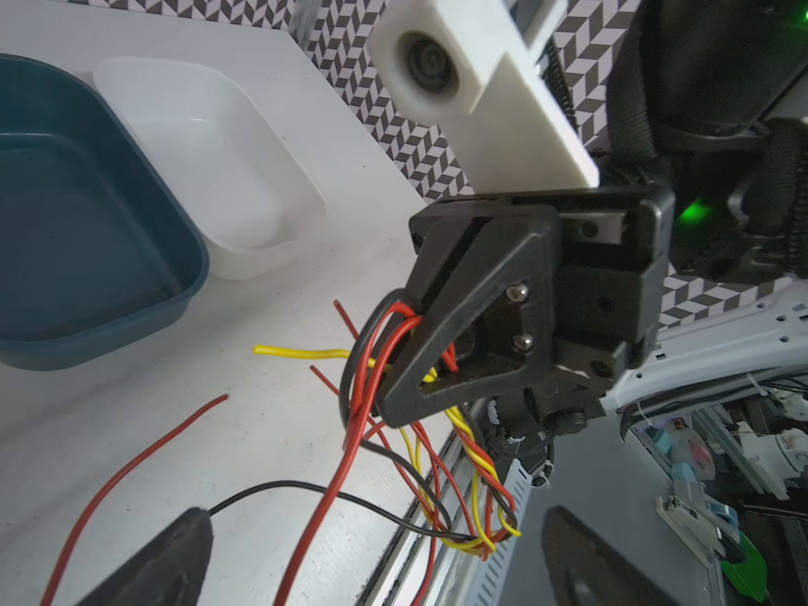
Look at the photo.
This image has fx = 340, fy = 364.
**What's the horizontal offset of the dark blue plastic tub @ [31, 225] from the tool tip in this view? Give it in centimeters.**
left: 31.0 cm

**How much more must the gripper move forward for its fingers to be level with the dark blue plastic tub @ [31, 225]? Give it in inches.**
10.5 in

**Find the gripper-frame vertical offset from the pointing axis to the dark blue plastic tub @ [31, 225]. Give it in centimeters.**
up: 2.7 cm

